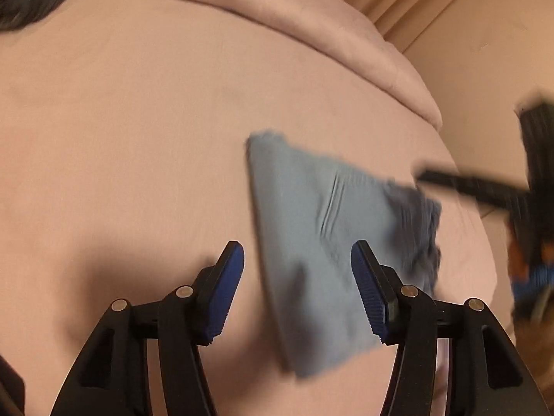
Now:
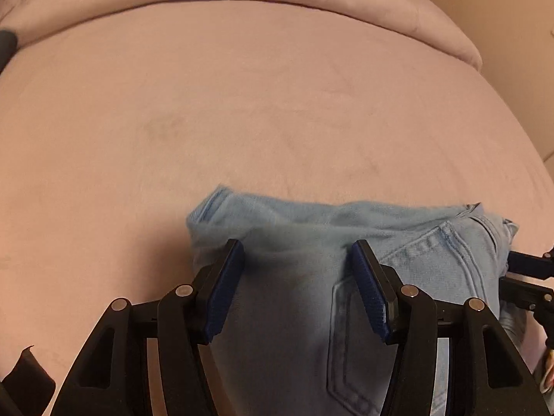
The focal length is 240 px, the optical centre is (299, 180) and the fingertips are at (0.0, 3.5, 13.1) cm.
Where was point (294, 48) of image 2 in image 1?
[305, 78]
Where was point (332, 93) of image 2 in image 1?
[322, 111]
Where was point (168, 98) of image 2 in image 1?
[232, 78]
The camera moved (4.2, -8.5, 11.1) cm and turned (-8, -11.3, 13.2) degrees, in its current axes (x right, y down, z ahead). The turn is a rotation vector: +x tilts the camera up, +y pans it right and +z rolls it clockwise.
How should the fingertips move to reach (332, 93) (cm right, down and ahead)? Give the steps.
Same point in image 1: (322, 111)
Lens distortion: small
With the camera's turn undone = (322, 111) rotated by (8, 11.3, -13.2) degrees = (351, 61)
Disparity in y = 61 - 93 = -32 px
Pixels from centre = 61 - 180 = -119 px
Depth = (focal length * move down - pixels from centre * move ahead) / disparity = (240 * (-8.5) - (-119) * 11.1) / (-32) = (-2040 - (-1320.9)) / (-32) = -719.1 / (-32) = 22.5 cm
Right of the camera ~ 3.2 cm
Down from the camera ~ -8.6 cm
From the fingertips = (right, down, depth) - fingertips = (3.2, -8.6, 22.5) - (0.0, 3.5, 13.1) = (3.2, -12.1, 9.4) cm
If I closed now, would that point be between the fingertips? no
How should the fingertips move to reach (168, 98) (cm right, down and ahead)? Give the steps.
Same point in image 1: (232, 78)
Lens distortion: too large to triangulate
Depth by eye ~ 16.1 cm
Right of the camera ~ -10.4 cm
Down from the camera ~ -6.5 cm
From the fingertips = (right, down, depth) - fingertips = (-10.4, -6.5, 16.1) - (0.0, 3.5, 13.1) = (-10.4, -10.0, 3.0) cm
If I closed now, would that point be between the fingertips? no
